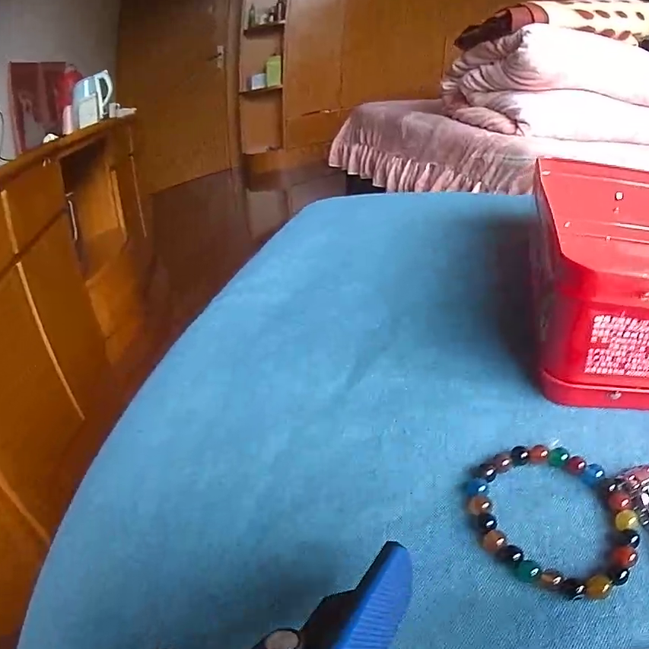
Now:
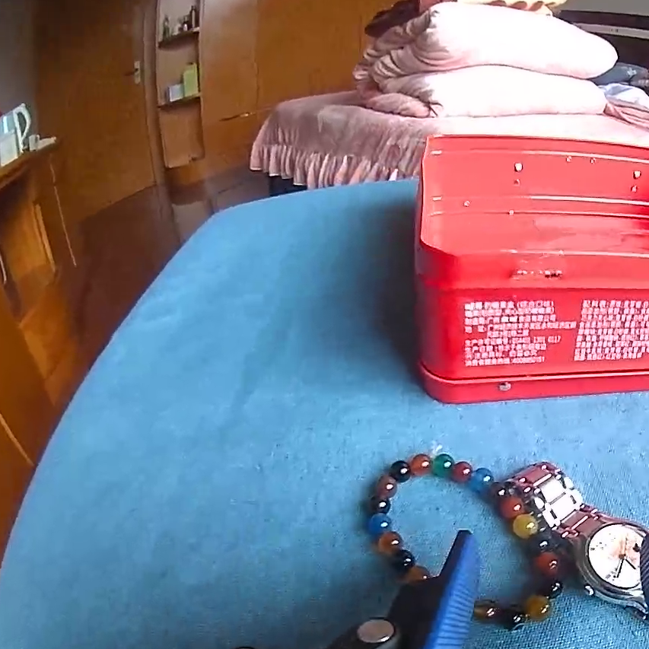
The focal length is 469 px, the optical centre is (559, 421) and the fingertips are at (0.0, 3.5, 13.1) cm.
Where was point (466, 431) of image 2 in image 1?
[577, 430]
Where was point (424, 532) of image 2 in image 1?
[538, 514]
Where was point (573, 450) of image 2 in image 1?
out of view
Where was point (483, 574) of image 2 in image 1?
[588, 556]
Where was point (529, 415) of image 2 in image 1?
[634, 423]
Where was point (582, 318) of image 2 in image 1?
out of view
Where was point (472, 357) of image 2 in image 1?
[592, 365]
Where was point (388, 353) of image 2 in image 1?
[501, 353]
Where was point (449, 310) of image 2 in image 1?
[578, 320]
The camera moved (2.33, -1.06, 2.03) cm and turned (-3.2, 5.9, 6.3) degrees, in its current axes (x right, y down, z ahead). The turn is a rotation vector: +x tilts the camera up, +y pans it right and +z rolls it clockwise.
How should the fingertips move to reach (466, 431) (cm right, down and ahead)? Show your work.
Same point in image 1: (577, 430)
Lens distortion: small
With the camera's turn undone = (577, 430) rotated by (3.2, -5.9, -6.3) degrees = (528, 404)
Parallax in x = 528 − 466 = 62 px
Pixels from centre = 528 − 559 = -31 px
Depth = (focal length × move right − pixels from centre × move ahead) ÷ parallax = (469 × 2.33 − (-31) × 2.03) ÷ 62 = (1092.77 − (-62.93)) ÷ 62 = 1155.7 ÷ 62 = 18.6 cm
Right of the camera = (x − centre x) × depth ÷ focal length = (466 − 559) × 18.6 ÷ 469 = -3.7 cm
Down from the camera = (y − centre y) × depth ÷ focal length = (431 − 421) × 18.6 ÷ 469 = 0.4 cm
Offset = (right, down, depth) − fingertips = (-3.7, 0.4, 18.6) − (0.0, 3.5, 13.1) = (-3.7, -3.1, 5.5) cm
If I closed now, would that point be between the fingertips? no
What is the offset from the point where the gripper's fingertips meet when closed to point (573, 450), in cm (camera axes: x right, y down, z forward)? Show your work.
Same point in image 1: out of view, so can't triangulate
Depth by eye ≈ 18.1 cm
Right of the camera = (x − centre x) × depth ÷ focal length = (573 − 559) × 18.1 ÷ 469 = 0.5 cm
Down from the camera = (y − centre y) × depth ÷ focal length = (450 − 421) × 18.1 ÷ 469 = 1.1 cm
Offset = (right, down, depth) − fingertips = (0.5, 1.1, 18.1) − (0.0, 3.5, 13.1) = (0.5, -2.4, 5.0) cm
If I closed now, would that point be between the fingertips? no
